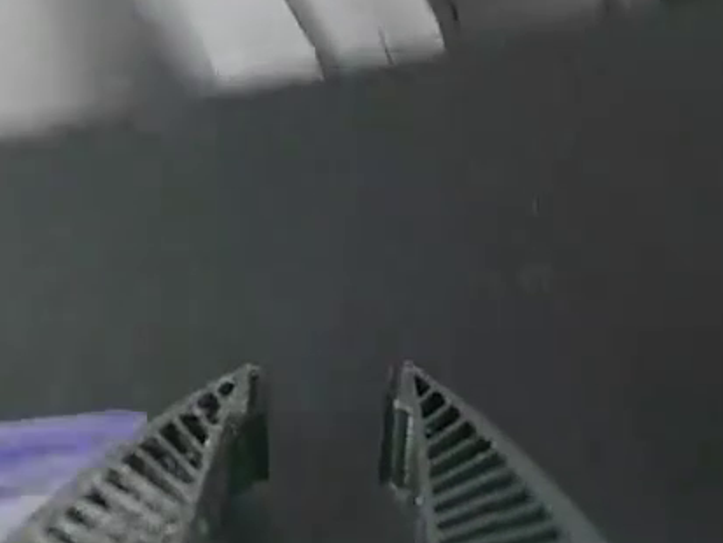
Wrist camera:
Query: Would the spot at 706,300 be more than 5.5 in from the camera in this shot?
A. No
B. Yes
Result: B. Yes
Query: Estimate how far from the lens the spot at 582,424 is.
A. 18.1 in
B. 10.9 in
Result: B. 10.9 in
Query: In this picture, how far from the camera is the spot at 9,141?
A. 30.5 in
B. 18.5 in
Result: B. 18.5 in
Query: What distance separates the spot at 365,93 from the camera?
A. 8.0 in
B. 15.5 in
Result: B. 15.5 in
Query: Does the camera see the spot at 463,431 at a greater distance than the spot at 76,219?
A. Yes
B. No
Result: B. No
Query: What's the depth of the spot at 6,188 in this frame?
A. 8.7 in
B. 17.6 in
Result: B. 17.6 in
